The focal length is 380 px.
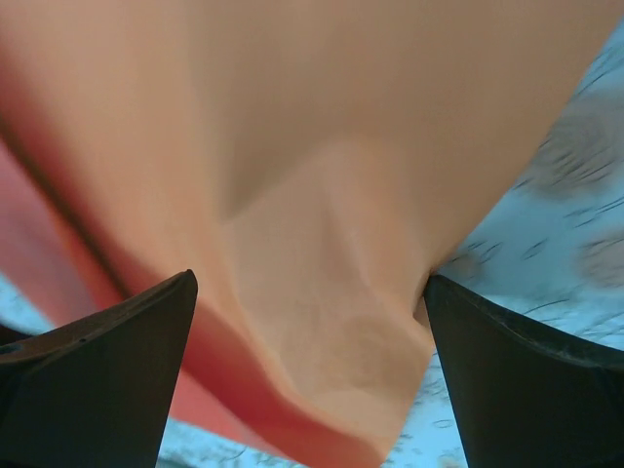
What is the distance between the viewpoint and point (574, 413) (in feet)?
0.210

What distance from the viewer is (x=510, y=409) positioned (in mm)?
85

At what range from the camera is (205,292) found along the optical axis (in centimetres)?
21.9

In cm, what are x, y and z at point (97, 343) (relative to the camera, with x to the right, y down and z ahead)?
(-4.7, 2.4, 8.2)

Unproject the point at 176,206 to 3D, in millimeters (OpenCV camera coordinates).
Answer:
(-71, -14, 199)

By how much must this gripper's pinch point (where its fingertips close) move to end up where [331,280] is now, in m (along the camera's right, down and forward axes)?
(0.010, 0.002, 0.020)

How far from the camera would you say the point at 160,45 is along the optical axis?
15.4 cm

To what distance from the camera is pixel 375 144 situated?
0.431ft

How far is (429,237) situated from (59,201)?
0.231m

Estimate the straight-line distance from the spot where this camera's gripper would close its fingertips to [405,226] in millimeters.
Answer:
42

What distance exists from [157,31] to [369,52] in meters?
0.090

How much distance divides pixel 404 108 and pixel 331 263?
0.071m

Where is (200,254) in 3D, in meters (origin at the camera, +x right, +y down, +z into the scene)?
(-0.061, 0.012, 0.206)

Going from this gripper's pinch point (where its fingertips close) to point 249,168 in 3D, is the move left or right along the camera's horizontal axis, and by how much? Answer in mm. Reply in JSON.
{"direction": "left", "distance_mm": 26}

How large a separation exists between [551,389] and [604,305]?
0.073 metres

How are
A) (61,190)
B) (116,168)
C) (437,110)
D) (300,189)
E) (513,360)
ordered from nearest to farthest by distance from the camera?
(513,360) < (437,110) < (300,189) < (116,168) < (61,190)

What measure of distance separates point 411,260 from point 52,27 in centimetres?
19.5

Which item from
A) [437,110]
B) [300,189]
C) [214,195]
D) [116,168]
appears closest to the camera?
[437,110]

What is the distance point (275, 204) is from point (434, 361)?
0.324ft

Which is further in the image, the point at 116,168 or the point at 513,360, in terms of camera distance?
the point at 116,168

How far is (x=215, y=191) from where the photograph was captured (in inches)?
6.99

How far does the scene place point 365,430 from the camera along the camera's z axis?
0.211 meters

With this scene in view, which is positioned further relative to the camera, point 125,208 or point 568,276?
point 125,208

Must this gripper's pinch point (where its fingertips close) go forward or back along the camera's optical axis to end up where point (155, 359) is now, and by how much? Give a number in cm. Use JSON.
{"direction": "back", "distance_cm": 3.7}

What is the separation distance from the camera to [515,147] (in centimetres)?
11.3

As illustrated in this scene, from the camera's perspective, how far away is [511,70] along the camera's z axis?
4.08 inches

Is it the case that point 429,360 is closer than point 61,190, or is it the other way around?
point 429,360
